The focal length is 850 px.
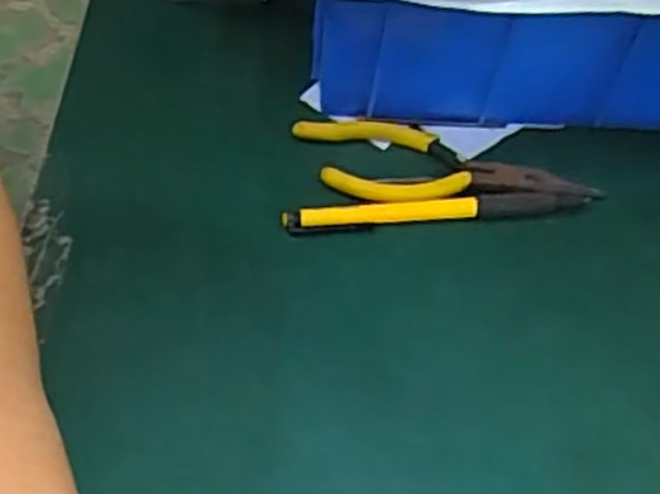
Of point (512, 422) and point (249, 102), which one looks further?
point (249, 102)

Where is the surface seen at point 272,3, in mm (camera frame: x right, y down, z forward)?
(-35, -140, 496)

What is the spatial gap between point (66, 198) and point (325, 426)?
0.539 ft

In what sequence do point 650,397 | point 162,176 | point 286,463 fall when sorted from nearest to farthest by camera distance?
point 286,463 → point 650,397 → point 162,176

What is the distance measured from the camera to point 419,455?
13.26 inches

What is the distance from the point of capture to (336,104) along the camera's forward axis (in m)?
0.464

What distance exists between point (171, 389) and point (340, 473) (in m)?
0.077

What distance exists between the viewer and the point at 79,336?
0.353 metres

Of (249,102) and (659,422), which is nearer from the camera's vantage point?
(659,422)

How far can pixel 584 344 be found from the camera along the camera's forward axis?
376 mm

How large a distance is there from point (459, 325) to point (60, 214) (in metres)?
0.188

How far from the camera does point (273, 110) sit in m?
0.444

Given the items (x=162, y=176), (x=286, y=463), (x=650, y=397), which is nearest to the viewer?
(x=286, y=463)

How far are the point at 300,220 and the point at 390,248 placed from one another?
0.043 metres

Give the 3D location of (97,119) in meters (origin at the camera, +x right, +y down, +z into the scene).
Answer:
(-0.119, -0.066, 0.427)

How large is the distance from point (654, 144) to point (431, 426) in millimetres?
198

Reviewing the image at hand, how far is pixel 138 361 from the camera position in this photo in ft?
1.152

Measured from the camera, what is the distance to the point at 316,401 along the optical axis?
34.7 cm

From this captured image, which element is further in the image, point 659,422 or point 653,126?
point 653,126

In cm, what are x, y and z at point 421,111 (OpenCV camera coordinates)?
(4.5, -6.9, 45.1)

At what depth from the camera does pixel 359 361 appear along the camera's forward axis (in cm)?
35.8

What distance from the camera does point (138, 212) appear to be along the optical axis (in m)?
0.396

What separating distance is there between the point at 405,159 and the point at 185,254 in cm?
12.2
